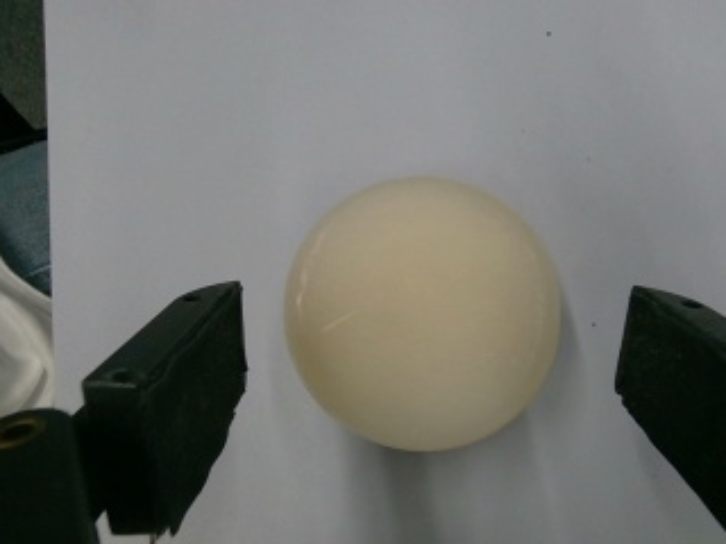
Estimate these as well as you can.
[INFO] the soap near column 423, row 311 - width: 6 cm.
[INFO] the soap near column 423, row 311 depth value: 11 cm.
